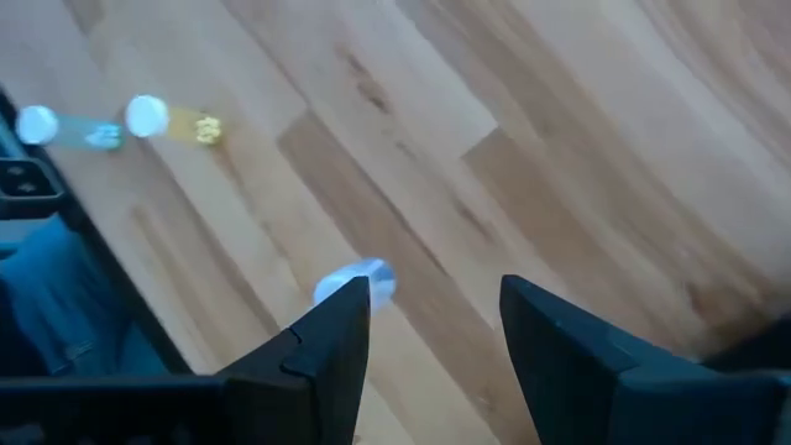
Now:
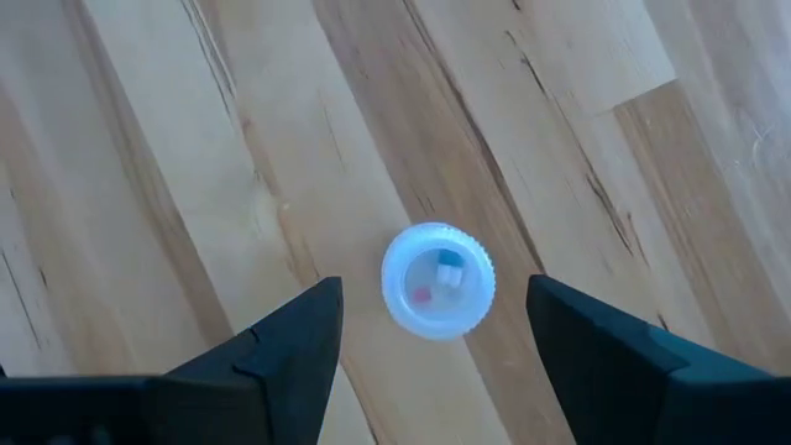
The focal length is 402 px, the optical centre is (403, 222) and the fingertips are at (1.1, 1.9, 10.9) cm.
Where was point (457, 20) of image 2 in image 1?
[354, 133]
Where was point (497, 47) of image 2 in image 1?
[380, 142]
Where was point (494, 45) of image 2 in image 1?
[378, 141]
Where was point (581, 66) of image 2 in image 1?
[433, 136]
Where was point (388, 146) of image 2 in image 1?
[339, 219]
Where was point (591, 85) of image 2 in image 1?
[443, 146]
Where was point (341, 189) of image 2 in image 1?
[320, 248]
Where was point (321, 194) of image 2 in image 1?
[310, 253]
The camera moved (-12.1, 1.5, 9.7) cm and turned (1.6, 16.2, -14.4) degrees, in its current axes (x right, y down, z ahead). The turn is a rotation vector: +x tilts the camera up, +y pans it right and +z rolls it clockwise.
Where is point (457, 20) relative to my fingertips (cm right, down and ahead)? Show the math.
In image 1: (354, 133)
Lens distortion: small
With the camera's turn undone = (354, 133) rotated by (-1.6, -16.2, 14.4) degrees = (258, 114)
Disparity in x = 258 - 457 = -199 px
Pixels from centre = 258 - 403 = -145 px
Depth = (focal length * move right - pixels from centre * move ahead) / disparity = (402 * (-12.1) - (-145) * 9.7) / (-199) = (-4864.2 - (-1406.5)) / (-199) = -3457.7 / (-199) = 17.4 cm
Right of the camera = (x - centre x) * depth / focal length = (457 - 403) * 17.4 / 402 = 2.3 cm
Down from the camera = (y - centre y) * depth / focal length = (20 - 222) * 17.4 / 402 = -8.7 cm
Offset = (right, down, depth) - fingertips = (2.3, -8.7, 17.4) - (1.1, 1.9, 10.9) = (1.2, -10.6, 6.5) cm
Between the fingers? no
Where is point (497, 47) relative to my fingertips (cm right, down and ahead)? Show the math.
In image 1: (380, 142)
Lens distortion: small
With the camera's turn undone = (380, 142) rotated by (-1.6, -16.2, 14.4) degrees = (283, 132)
Disparity in x = 283 - 497 = -214 px
Pixels from centre = 283 - 403 = -120 px
Depth = (focal length * move right - pixels from centre * move ahead) / disparity = (402 * (-12.1) - (-120) * 9.7) / (-214) = (-4864.2 - (-1164)) / (-214) = -3700.2 / (-214) = 17.3 cm
Right of the camera = (x - centre x) * depth / focal length = (497 - 403) * 17.3 / 402 = 4.0 cm
Down from the camera = (y - centre y) * depth / focal length = (47 - 222) * 17.3 / 402 = -7.5 cm
Offset = (right, down, depth) - fingertips = (4.0, -7.5, 17.3) - (1.1, 1.9, 10.9) = (2.9, -9.4, 6.4) cm
Between the fingers? no
